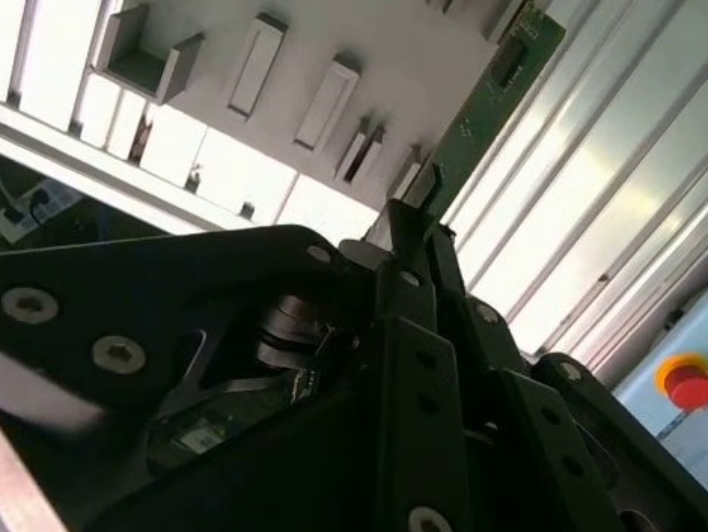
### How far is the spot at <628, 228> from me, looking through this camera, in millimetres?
Approximately 387 mm

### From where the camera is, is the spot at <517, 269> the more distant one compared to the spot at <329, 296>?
Yes

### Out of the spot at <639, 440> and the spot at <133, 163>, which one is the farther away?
The spot at <133, 163>

